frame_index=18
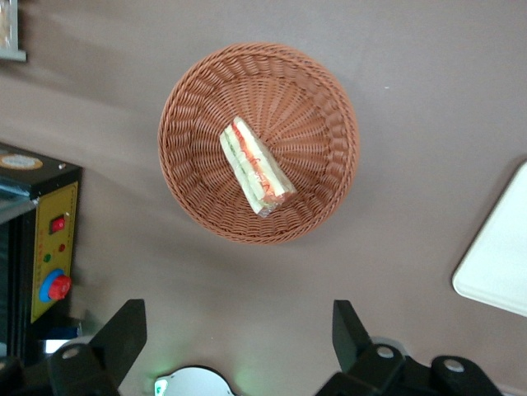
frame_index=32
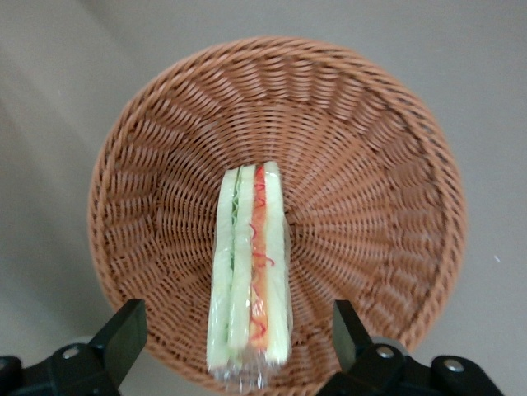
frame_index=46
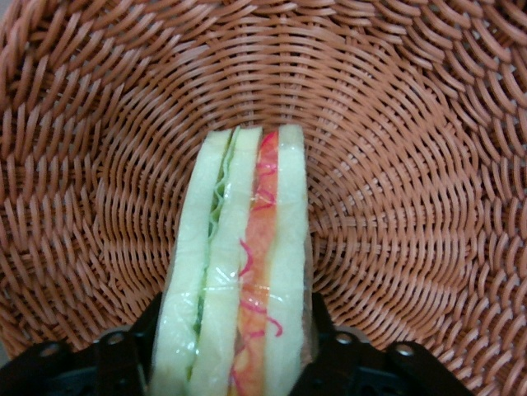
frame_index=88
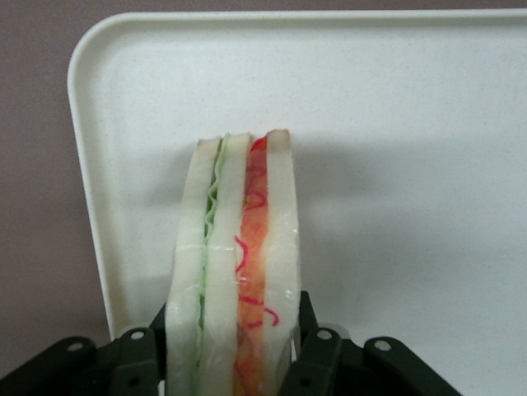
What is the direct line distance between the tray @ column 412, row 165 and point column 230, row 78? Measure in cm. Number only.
10.7

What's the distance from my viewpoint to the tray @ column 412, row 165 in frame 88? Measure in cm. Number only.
17.5

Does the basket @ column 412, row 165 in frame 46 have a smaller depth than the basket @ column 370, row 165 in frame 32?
Yes

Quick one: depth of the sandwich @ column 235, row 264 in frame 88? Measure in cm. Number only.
11.6

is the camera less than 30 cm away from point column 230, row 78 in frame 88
Yes

